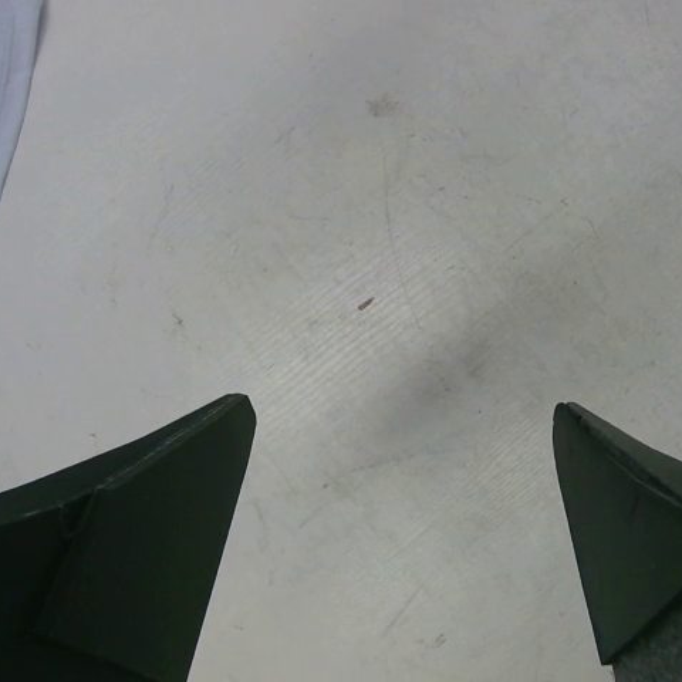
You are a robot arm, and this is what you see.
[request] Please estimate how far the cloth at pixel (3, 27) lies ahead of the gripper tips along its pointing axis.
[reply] 29.7 centimetres along the approach axis.
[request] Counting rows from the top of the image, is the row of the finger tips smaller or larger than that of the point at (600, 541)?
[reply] The row number is smaller for the finger tips.
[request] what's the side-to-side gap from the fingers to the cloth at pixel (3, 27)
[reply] It's 26.5 centimetres left.
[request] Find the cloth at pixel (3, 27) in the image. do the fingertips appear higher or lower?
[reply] The fingertips are lower in the image.
